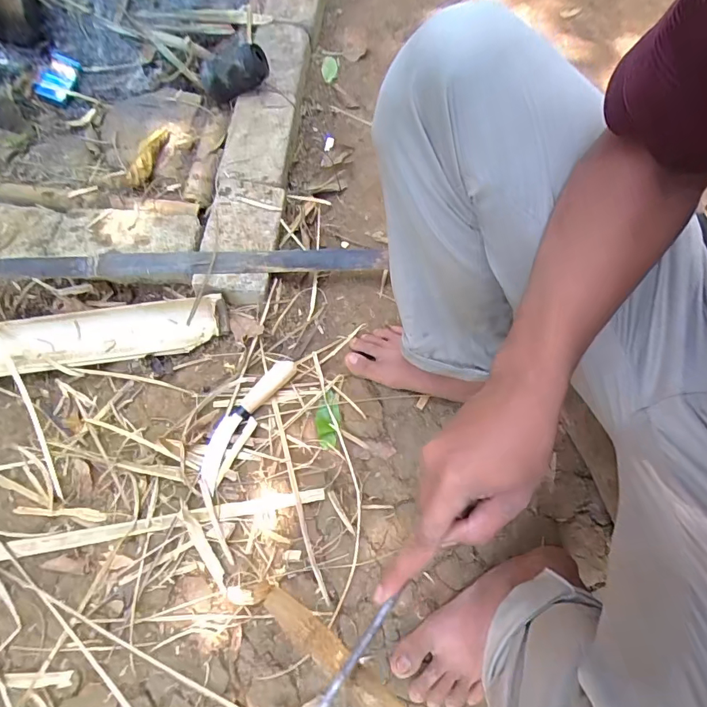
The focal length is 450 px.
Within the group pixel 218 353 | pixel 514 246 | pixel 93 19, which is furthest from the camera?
pixel 93 19

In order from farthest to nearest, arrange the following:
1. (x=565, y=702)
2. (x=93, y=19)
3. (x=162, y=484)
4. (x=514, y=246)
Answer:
(x=93, y=19)
(x=162, y=484)
(x=514, y=246)
(x=565, y=702)

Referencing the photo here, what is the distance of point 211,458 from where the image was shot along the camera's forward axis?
1.976 ft

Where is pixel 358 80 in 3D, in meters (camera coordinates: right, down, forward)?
(0.012, -0.605, 0.988)

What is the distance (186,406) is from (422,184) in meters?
0.449

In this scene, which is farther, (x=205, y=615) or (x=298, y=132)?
(x=298, y=132)

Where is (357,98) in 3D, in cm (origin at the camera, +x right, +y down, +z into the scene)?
(0.9, -54.8, 95.8)

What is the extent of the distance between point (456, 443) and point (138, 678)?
496mm

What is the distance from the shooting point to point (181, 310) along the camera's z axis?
0.656 meters

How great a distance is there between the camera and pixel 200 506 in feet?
1.911

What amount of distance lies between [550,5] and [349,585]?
135.3cm

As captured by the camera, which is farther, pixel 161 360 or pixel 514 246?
pixel 161 360

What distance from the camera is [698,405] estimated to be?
351 mm

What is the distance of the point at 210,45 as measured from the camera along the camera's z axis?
104.4cm

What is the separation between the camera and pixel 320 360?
0.670 m

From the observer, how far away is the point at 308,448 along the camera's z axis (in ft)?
2.035

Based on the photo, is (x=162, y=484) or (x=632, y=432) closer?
(x=632, y=432)

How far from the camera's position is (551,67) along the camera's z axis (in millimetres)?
322

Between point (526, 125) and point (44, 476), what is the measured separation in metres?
0.698

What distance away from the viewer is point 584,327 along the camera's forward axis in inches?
12.10

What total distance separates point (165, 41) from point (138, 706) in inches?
49.94

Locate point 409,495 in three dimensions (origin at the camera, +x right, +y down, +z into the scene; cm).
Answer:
(7.7, 19.4, 60.9)

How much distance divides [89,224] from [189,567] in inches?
20.73
